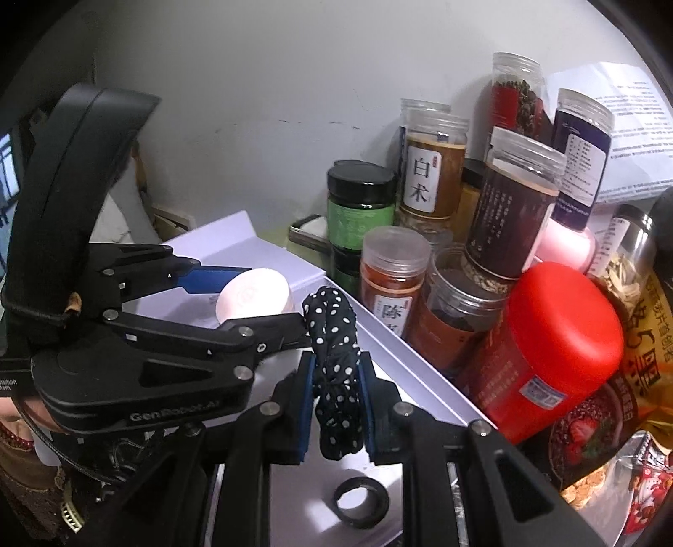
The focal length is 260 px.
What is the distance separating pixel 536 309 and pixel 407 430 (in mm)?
111

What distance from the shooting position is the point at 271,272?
0.537ft

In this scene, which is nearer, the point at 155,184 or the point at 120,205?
the point at 120,205

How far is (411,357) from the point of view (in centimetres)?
20.6

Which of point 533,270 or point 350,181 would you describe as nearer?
point 533,270

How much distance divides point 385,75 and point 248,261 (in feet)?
1.037

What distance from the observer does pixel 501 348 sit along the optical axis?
14.2 centimetres

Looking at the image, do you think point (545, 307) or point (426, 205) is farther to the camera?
point (426, 205)

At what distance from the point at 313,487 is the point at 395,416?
6.16 inches

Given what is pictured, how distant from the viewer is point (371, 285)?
0.221 m

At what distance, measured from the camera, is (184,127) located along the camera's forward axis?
515mm

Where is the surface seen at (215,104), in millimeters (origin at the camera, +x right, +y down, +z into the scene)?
(-263, -415, 420)

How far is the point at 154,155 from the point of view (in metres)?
0.682

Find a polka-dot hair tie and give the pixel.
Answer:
(335, 358)

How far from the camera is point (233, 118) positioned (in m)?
0.418

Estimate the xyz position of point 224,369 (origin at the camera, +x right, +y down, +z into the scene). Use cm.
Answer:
(-3.9, 2.8, 8.5)

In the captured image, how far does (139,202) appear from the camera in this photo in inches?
26.95

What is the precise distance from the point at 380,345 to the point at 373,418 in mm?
164
